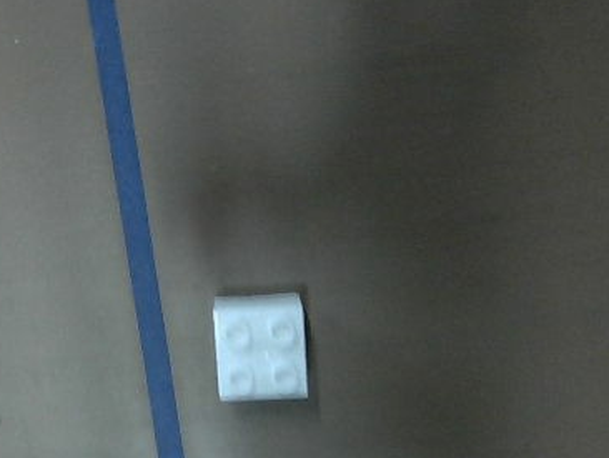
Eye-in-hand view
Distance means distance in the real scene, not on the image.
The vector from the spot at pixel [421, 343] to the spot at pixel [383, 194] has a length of 2.1 inches.
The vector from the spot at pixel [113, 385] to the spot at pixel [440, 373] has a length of 4.5 inches.
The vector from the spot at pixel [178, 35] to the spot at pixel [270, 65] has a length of 1.2 inches.
